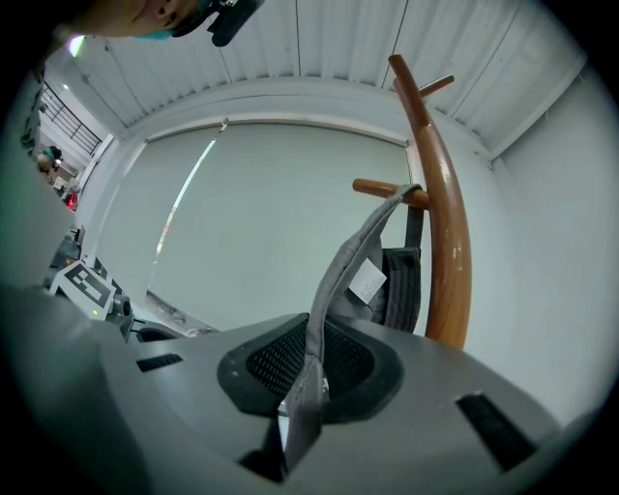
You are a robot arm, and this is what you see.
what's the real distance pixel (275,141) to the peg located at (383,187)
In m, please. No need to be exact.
1.23m
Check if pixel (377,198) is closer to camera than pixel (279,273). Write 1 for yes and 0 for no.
0
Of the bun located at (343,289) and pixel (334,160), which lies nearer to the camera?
Not found
